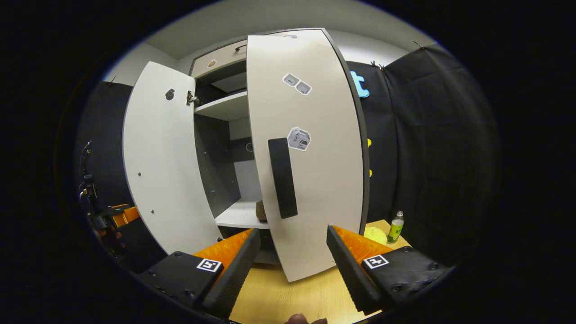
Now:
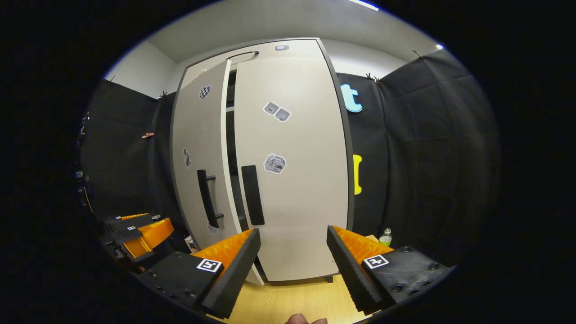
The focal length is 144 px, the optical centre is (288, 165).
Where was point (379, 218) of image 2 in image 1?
[389, 202]
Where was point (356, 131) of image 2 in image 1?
[365, 115]
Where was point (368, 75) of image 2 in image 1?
[372, 63]
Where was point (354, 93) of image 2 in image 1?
[361, 80]
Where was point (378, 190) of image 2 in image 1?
[388, 174]
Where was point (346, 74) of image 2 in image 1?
[352, 62]
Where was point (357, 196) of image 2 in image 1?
[370, 179]
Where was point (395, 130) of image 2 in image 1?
[403, 115]
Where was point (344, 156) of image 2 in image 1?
[358, 137]
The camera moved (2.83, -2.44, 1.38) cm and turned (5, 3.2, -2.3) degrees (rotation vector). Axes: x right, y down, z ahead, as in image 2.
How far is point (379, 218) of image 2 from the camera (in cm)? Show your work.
In image 1: (389, 202)
Lens distortion: too large to triangulate
Depth ~ 99.1 cm
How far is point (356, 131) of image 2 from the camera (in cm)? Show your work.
In image 1: (365, 115)
Lens distortion: too large to triangulate
Depth ~ 95.8 cm
